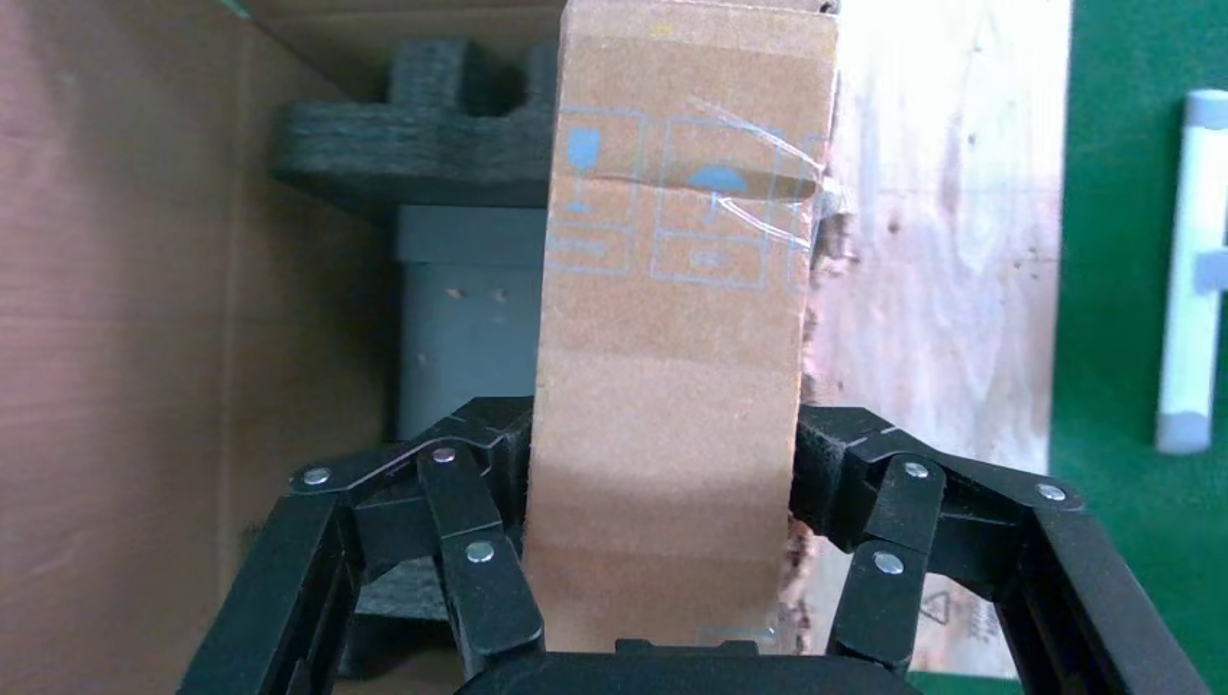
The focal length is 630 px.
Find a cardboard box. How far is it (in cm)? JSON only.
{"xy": [697, 80], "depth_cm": 11.7}
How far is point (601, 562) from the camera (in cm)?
12.4
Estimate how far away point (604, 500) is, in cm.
12.3
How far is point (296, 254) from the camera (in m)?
0.405
